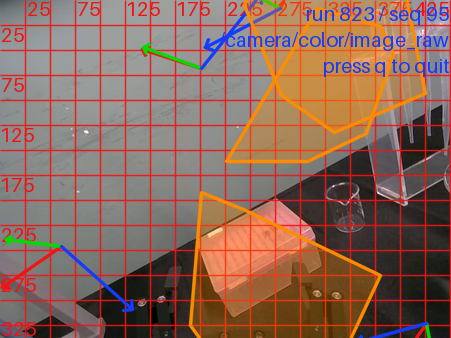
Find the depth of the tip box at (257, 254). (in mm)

296 mm

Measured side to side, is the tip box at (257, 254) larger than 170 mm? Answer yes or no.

No

